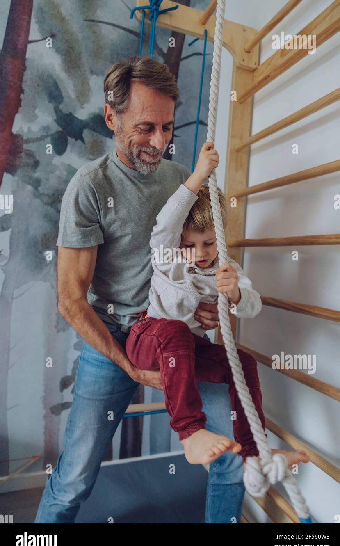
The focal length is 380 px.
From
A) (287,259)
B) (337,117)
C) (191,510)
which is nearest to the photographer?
(337,117)

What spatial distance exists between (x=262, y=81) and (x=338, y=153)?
446 millimetres

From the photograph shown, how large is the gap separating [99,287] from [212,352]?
45cm

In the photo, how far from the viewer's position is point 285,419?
1318 millimetres

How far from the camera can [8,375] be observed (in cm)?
167

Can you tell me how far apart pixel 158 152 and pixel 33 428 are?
1.34 meters

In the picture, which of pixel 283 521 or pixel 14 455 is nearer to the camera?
pixel 283 521

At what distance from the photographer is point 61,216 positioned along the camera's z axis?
1215 millimetres

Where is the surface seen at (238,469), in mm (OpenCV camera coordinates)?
(220, 629, 1204)

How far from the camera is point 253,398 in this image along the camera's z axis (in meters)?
1.05

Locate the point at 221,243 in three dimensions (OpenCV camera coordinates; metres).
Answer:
(0.12, -0.07, 0.85)

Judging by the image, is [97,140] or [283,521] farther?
[97,140]

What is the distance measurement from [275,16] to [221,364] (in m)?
1.17

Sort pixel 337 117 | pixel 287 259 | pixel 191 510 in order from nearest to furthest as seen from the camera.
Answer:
pixel 337 117 < pixel 287 259 < pixel 191 510

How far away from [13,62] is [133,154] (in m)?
0.79

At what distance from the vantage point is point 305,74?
1.25 meters

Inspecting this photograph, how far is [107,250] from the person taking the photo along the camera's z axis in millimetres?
1299

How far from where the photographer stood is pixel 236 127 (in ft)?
5.11

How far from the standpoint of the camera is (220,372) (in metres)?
1.14

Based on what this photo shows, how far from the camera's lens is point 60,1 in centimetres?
161

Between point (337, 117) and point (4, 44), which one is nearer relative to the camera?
point (337, 117)

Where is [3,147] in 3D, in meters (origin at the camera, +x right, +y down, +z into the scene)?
(-0.69, -0.52, 1.58)

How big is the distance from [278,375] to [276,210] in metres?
0.60
